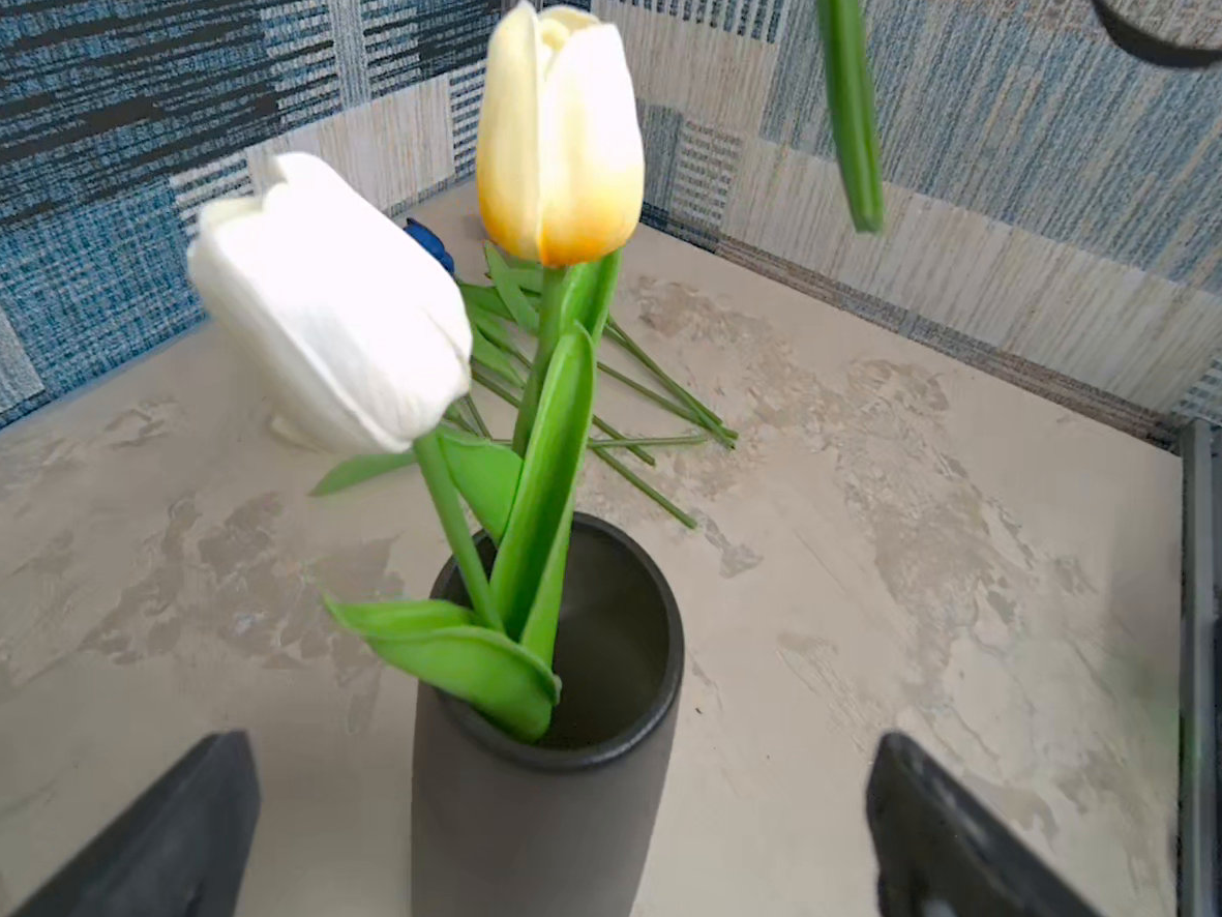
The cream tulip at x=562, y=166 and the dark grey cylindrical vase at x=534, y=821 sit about 14.7 centimeters from each other.
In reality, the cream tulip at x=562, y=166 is 3.1 centimeters wide.
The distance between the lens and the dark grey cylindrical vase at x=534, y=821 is 17.3 centimeters.
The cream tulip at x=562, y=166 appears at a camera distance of 13.1 centimeters.
